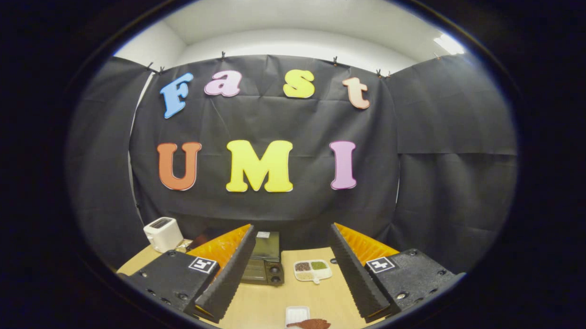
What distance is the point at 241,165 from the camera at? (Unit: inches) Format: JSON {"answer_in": 31.0}
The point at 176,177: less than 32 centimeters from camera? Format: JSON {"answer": false}
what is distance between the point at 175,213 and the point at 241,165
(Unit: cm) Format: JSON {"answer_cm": 55.9}
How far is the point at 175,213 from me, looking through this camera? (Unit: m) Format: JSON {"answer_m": 0.667}
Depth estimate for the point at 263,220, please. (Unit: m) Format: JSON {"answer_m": 0.766}
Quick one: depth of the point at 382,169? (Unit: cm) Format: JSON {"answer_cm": 85.8}
